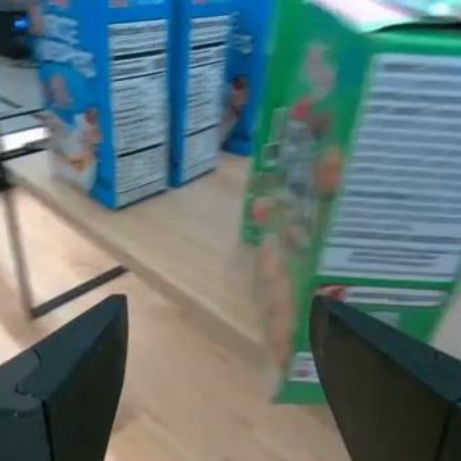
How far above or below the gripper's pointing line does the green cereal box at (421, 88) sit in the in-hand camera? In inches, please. up: 2.1
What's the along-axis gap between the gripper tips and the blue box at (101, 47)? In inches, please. 5.3
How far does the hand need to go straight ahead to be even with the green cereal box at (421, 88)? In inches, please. 0.5
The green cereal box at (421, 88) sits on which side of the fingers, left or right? right
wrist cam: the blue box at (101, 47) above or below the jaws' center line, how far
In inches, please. up: 2.8
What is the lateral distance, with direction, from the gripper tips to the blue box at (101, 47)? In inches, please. left: 2.0
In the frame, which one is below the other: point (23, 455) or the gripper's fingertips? point (23, 455)
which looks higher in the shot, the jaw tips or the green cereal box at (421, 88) the green cereal box at (421, 88)
